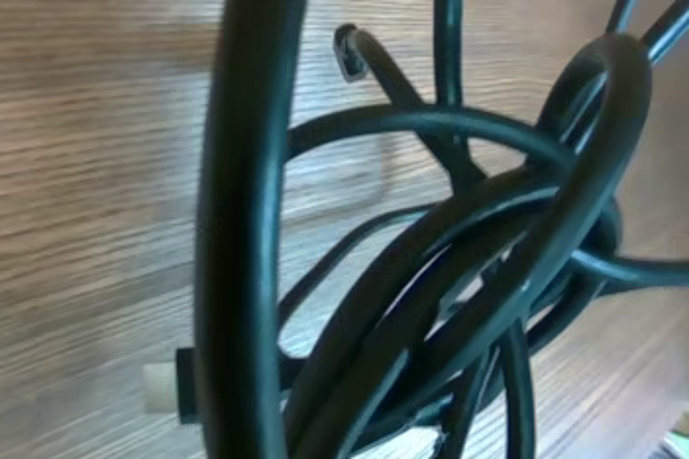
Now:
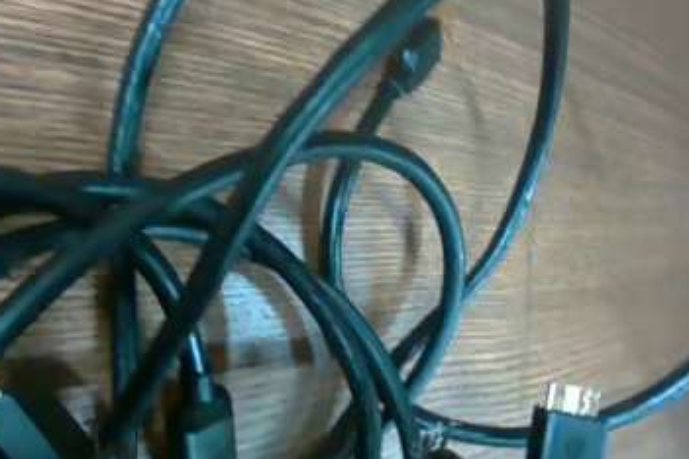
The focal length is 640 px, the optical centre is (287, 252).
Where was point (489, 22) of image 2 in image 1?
out of view
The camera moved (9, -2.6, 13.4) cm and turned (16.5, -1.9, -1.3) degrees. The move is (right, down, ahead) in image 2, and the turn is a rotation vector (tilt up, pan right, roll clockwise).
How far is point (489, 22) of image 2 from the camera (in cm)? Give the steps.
Match in image 1: out of view, so can't triangulate
Estimated depth ≈ 23.1 cm
